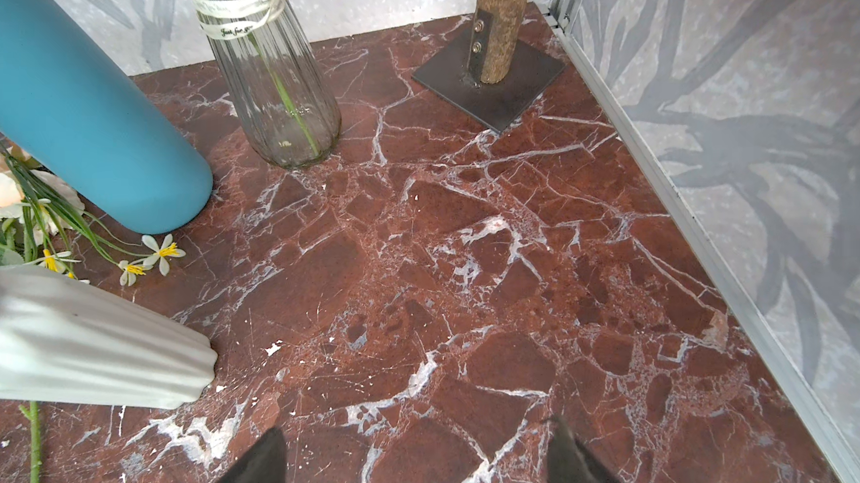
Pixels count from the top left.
If this shot were displayed unmirrored, unlike a selfie preview, is the green stem at pixel <30, 412> on the right or left of the marble at pixel <443, 287>? left
If someone who confuses left with right were asked to point at the object on the right here, which would they point at, the marble at pixel <443, 287> or the blue vase at pixel <39, 80>? the blue vase
Which has less clearance from the photo's bottom edge, the blue vase at pixel <39, 80> or the green stem at pixel <30, 412>? the green stem
From the camera's perspective, should a hand pushing the green stem at pixel <30, 412> sideways away from the gripper start on its left or right side? right
Which side of the image has the blue vase at pixel <39, 80> in it, right or left? left
